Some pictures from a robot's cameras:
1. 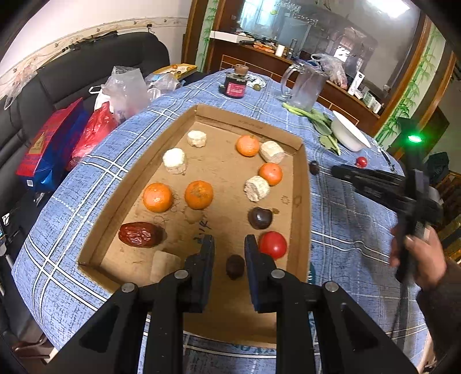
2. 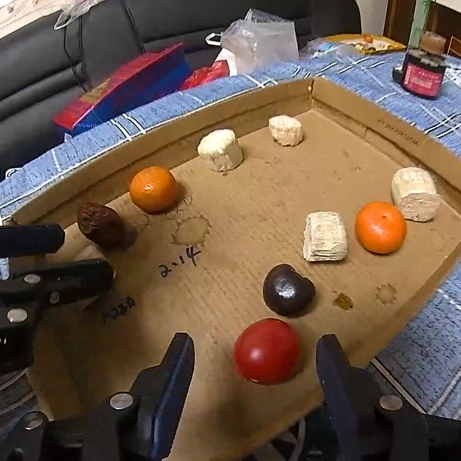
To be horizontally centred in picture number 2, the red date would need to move right.
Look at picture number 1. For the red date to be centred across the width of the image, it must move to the right.
